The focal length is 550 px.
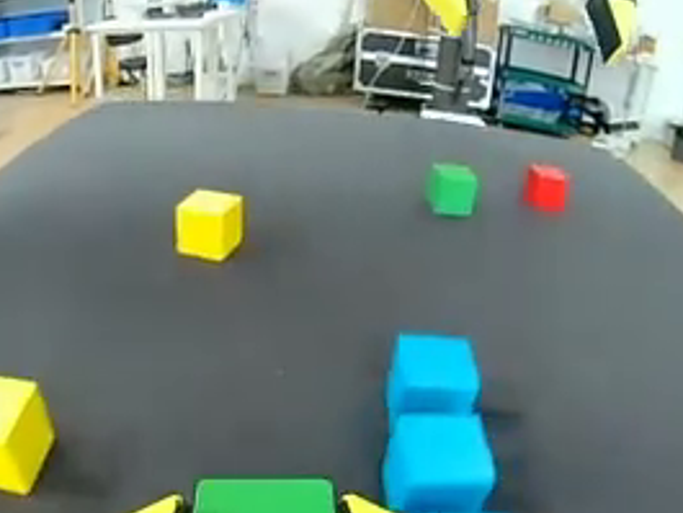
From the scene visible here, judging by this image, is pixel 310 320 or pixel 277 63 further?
pixel 277 63

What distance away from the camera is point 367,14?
370.9 centimetres

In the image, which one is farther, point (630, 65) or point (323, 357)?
point (630, 65)

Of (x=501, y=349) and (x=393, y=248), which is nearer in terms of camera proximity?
(x=501, y=349)

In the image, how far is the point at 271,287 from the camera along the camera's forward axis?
297 mm

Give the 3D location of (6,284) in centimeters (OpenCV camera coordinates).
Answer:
(-19.2, 1.3, 27.2)

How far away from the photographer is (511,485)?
0.628 feet

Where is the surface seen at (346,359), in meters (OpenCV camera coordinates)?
(0.003, 0.048, 0.250)

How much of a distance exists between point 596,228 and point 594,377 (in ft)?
0.69

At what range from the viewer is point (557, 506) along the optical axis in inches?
7.18

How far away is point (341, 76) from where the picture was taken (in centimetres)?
400.8

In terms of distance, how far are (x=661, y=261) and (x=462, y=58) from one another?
2.24m

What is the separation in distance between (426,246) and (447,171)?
0.245ft

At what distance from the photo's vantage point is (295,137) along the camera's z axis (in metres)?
0.54

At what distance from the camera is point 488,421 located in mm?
222

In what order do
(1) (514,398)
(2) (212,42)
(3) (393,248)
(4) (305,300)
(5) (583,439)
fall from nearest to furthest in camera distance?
(5) (583,439), (1) (514,398), (4) (305,300), (3) (393,248), (2) (212,42)

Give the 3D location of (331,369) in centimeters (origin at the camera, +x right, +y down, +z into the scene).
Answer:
(-0.4, 5.1, 24.2)

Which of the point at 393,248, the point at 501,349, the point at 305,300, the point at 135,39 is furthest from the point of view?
the point at 135,39

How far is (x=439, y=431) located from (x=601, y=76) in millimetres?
4620

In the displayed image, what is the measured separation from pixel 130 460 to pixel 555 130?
416.0 cm

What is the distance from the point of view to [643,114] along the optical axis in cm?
412.0

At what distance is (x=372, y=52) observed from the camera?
359.2 centimetres
